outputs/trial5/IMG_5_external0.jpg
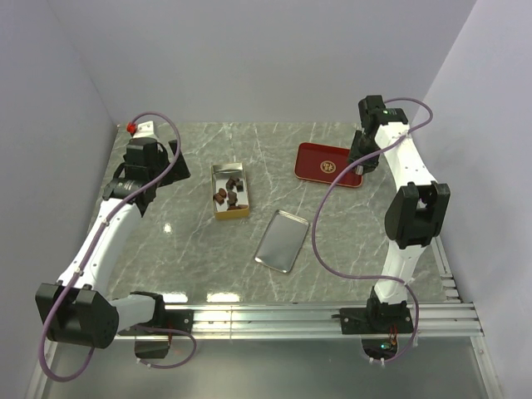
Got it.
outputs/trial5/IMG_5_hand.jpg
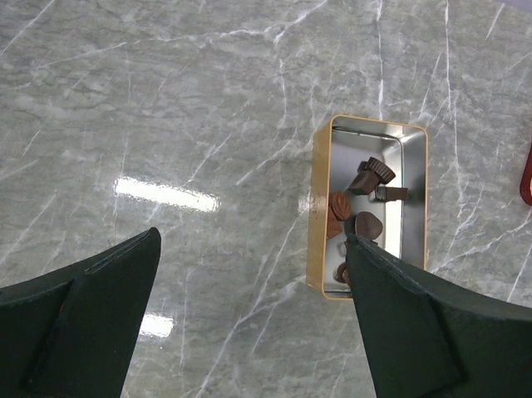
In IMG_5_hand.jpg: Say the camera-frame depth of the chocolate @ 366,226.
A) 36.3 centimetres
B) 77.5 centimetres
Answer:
A) 36.3 centimetres
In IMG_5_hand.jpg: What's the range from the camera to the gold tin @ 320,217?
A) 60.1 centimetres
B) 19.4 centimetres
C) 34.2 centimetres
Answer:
C) 34.2 centimetres
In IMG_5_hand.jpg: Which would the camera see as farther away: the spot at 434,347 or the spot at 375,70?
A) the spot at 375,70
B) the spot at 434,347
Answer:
A) the spot at 375,70
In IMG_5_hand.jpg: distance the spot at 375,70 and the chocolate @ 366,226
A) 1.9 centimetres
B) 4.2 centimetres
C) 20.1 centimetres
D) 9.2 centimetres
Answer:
C) 20.1 centimetres
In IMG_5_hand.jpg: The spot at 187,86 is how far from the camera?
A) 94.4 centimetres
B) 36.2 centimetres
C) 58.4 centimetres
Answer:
B) 36.2 centimetres
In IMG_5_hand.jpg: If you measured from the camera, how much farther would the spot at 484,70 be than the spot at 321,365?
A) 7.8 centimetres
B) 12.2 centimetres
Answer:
A) 7.8 centimetres
